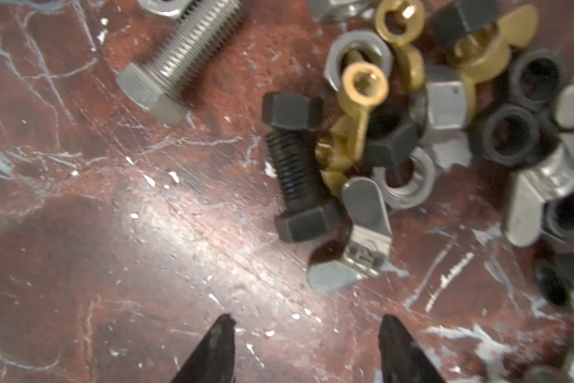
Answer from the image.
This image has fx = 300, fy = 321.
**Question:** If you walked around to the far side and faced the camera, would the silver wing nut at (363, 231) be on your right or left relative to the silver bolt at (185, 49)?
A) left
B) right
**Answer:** A) left

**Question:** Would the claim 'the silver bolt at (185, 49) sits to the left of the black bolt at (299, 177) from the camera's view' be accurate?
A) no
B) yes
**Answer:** B) yes

